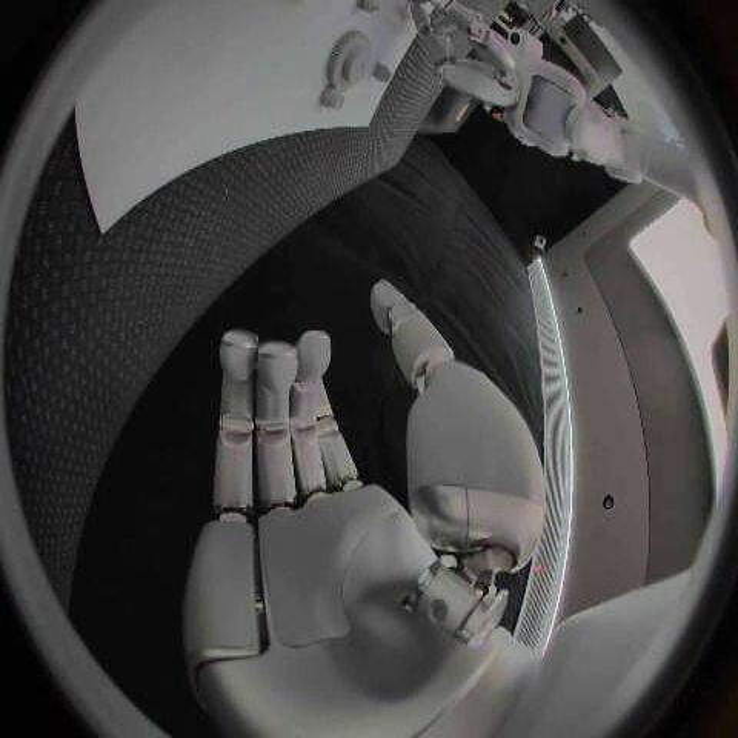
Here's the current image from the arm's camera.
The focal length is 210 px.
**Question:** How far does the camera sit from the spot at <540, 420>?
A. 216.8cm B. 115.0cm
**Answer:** B. 115.0cm

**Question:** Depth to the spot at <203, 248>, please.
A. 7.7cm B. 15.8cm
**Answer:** B. 15.8cm

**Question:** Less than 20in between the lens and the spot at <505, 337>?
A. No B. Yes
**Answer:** A. No

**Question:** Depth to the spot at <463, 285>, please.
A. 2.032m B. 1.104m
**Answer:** B. 1.104m

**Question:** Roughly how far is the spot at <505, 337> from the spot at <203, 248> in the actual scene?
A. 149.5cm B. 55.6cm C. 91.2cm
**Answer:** A. 149.5cm

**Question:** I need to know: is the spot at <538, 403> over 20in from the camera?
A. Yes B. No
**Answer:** A. Yes

